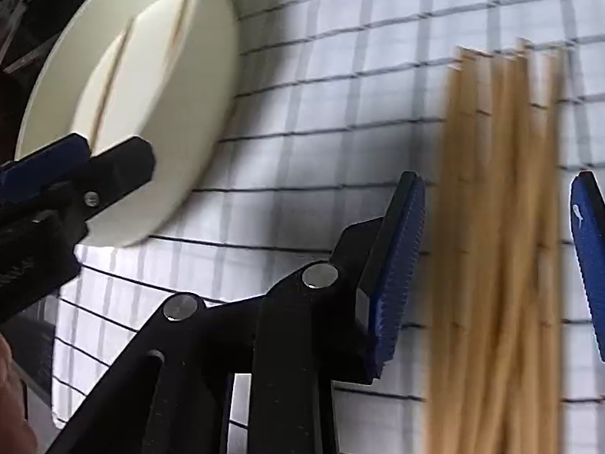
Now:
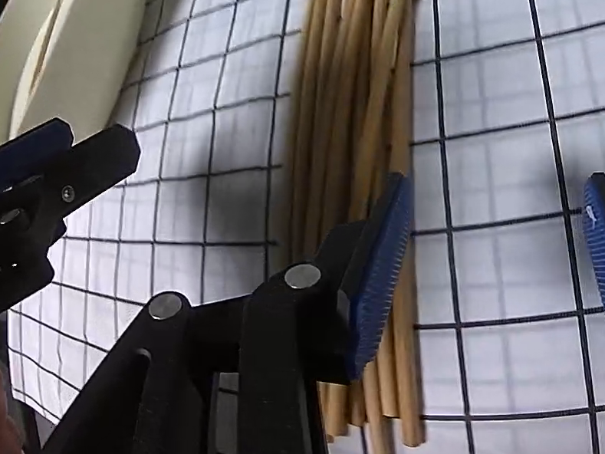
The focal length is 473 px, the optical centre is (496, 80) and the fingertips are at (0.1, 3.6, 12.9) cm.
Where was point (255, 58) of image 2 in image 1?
[384, 140]
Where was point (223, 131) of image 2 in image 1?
[351, 210]
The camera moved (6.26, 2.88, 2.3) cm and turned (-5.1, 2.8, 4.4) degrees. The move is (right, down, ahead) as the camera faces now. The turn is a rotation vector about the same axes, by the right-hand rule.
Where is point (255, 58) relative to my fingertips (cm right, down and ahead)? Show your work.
In image 1: (384, 140)
Lens distortion: too large to triangulate
Depth by eye ~ 24.8 cm
Right of the camera ~ -14.0 cm
Down from the camera ~ -1.2 cm
Offset = (right, down, depth) - fingertips = (-14.0, -1.2, 24.8) - (0.1, 3.6, 12.9) = (-14.1, -4.8, 11.9) cm
Between the fingers? no
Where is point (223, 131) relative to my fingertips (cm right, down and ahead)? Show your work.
In image 1: (351, 210)
Lens distortion: too large to triangulate
Depth by eye ~ 23.2 cm
Right of the camera ~ -15.3 cm
Down from the camera ~ 2.9 cm
Offset = (right, down, depth) - fingertips = (-15.3, 2.9, 23.2) - (0.1, 3.6, 12.9) = (-15.4, -0.7, 10.3) cm
Between the fingers? no
